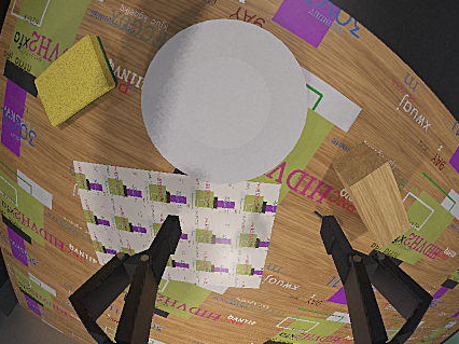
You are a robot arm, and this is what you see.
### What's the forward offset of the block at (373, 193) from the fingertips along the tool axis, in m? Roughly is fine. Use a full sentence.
Ignoring sideways offset, the block at (373, 193) is ahead of the fingertips along the approach axis by 0.08 meters.

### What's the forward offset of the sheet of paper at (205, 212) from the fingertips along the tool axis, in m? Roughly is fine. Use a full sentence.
Ignoring sideways offset, the sheet of paper at (205, 212) is ahead of the fingertips along the approach axis by 0.14 meters.

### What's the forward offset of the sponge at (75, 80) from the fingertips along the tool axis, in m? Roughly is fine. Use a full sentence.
Ignoring sideways offset, the sponge at (75, 80) is ahead of the fingertips along the approach axis by 0.11 meters.

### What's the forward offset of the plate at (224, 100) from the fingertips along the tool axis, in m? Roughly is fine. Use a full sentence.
Ignoring sideways offset, the plate at (224, 100) is ahead of the fingertips along the approach axis by 0.14 meters.

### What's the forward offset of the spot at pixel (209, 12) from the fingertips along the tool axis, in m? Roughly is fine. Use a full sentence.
Ignoring sideways offset, the spot at pixel (209, 12) is ahead of the fingertips along the approach axis by 0.14 meters.

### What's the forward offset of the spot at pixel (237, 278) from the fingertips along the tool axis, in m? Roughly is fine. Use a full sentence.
Ignoring sideways offset, the spot at pixel (237, 278) is ahead of the fingertips along the approach axis by 0.14 meters.

